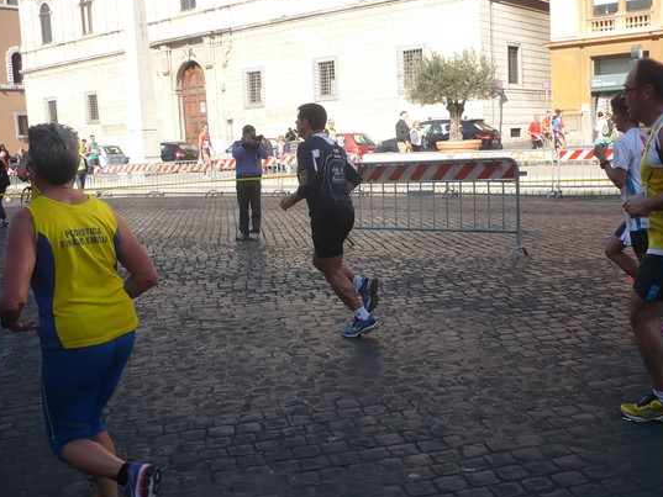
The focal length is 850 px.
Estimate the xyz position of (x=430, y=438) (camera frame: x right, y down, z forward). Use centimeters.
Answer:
(52, 99, 446)

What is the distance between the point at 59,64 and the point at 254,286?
175 ft

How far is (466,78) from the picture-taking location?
34.8 metres

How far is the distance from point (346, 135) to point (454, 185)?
20455 millimetres

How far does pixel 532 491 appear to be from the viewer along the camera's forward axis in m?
3.77

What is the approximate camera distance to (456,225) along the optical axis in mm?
13503

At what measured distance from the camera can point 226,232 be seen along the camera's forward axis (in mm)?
14692

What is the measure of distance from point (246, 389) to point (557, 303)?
3398 millimetres

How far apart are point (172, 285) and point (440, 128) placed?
88.9 feet

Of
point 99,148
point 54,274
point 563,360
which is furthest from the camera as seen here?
point 99,148

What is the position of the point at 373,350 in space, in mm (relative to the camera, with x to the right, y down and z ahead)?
(310, 756, 6301)

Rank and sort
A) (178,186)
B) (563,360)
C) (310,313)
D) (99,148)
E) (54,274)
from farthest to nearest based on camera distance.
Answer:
(99,148), (178,186), (310,313), (563,360), (54,274)

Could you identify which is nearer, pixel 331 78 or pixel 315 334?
pixel 315 334

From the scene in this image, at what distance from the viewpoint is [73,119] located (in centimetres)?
5725

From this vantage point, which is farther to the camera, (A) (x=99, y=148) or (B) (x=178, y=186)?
(A) (x=99, y=148)

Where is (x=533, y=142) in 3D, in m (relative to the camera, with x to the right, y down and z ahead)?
(8.29, -4.35, 35.17)

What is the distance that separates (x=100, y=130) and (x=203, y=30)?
36.5 ft

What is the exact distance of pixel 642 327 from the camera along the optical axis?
4.45 m

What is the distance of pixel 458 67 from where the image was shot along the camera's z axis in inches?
1378

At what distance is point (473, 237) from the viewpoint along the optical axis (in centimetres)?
1266

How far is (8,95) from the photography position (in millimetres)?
67807

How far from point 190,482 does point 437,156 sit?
2197cm

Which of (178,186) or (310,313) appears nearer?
(310,313)
